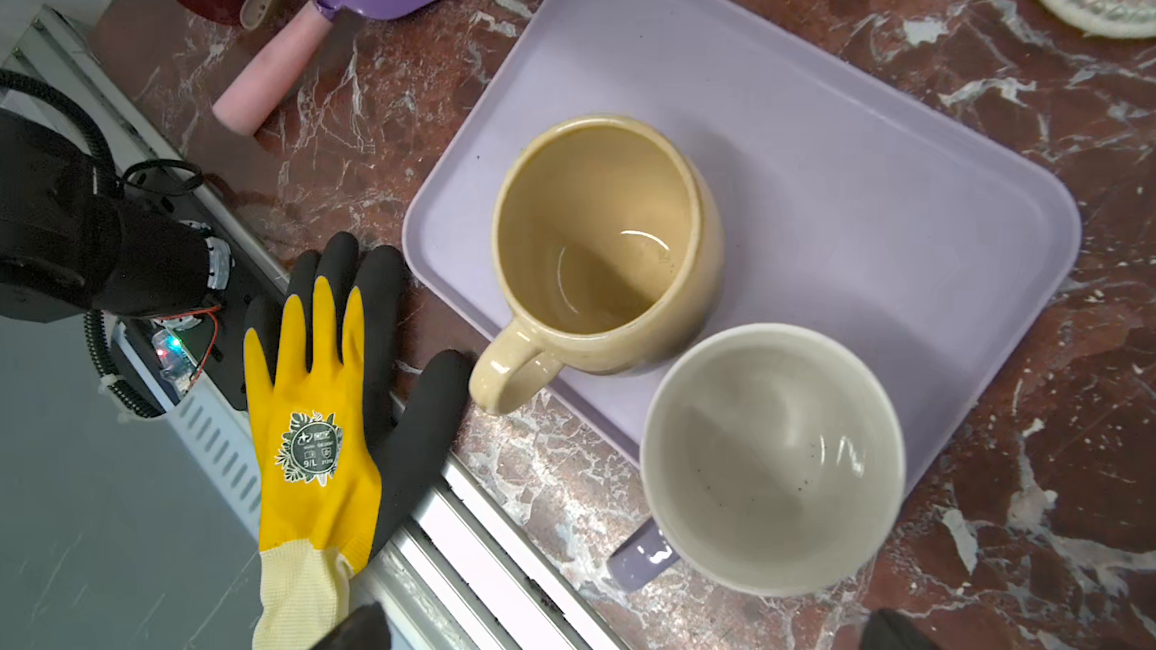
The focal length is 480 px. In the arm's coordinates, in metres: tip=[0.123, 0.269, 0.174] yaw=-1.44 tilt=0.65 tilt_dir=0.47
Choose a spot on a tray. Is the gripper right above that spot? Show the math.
Tray: pixel (902, 238)
Going straight down, the gripper lands at: (666, 540)
Offset right in the picture ≈ 0.111 m
Offset up in the picture ≈ 0.125 m
Picture right, in the arm's axes = (cos(yaw), sin(yaw)) = (cos(-1.44), sin(-1.44)) = (0.130, -0.991)
Picture up, in the arm's axes = (-sin(yaw), cos(yaw)) = (0.991, 0.130)
Move = offset right × picture right + offset up × picture up = 0.111 × (0.130, -0.991) + 0.125 × (0.991, 0.130) = (0.138, -0.094) m
Target = tip + move = (0.123, 0.269) + (0.138, -0.094) = (0.261, 0.175) m
Distance to move = √(0.138² + (-0.094)²) = 0.167 m
Lined up (within 0.02 m)? 0.167 ≥ 0.02, so no
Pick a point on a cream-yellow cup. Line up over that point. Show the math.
Cream-yellow cup: pixel (609, 238)
Going straight down, the gripper lands at: (666, 540)
Offset right in the picture ≈ -0.036 m
Offset up in the picture ≈ 0.130 m
Picture right, in the arm's axes = (cos(yaw), sin(yaw)) = (cos(-1.44), sin(-1.44)) = (0.130, -0.991)
Picture up, in the arm's axes = (-sin(yaw), cos(yaw)) = (0.991, 0.130)
Move = offset right × picture right + offset up × picture up = -0.036 × (0.130, -0.991) + 0.130 × (0.991, 0.130) = (0.124, 0.053) m
Target = tip + move = (0.123, 0.269) + (0.124, 0.053) = (0.247, 0.322) m
Distance to move = √(0.124² + 0.053²) = 0.135 m
Lined up before moving (within 0.02 m)? 0.135 ≥ 0.02, so no
